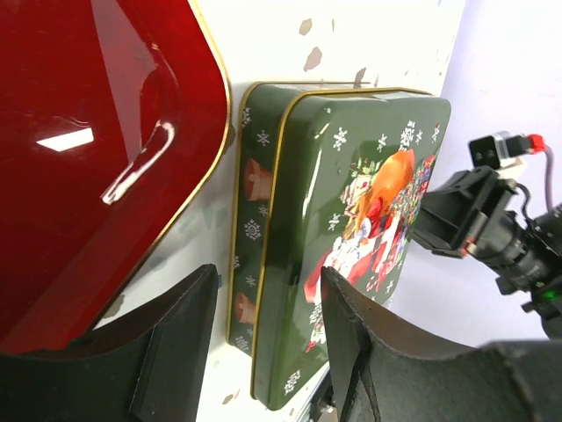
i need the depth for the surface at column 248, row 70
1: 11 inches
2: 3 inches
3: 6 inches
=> 3: 6 inches
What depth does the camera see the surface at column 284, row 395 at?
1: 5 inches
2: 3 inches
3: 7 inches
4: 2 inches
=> 3: 7 inches
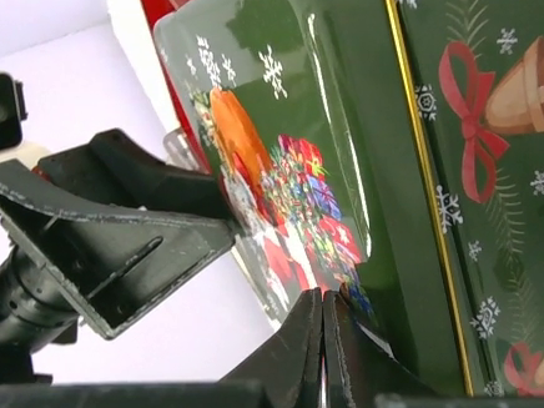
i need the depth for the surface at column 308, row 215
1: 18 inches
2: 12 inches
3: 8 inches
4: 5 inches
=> 4: 5 inches
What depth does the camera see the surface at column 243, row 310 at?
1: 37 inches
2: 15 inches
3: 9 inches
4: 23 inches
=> 1: 37 inches
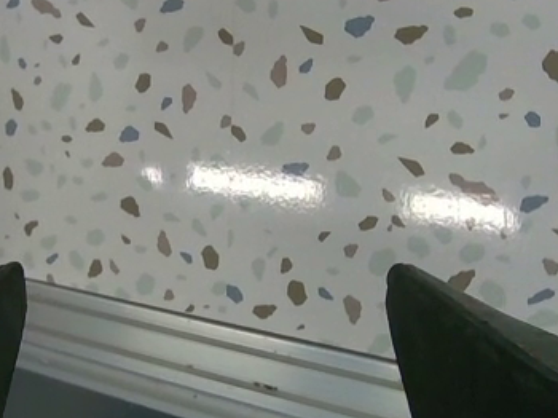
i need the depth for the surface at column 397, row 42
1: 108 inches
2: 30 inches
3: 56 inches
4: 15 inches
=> 4: 15 inches
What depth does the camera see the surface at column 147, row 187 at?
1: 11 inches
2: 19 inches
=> 2: 19 inches
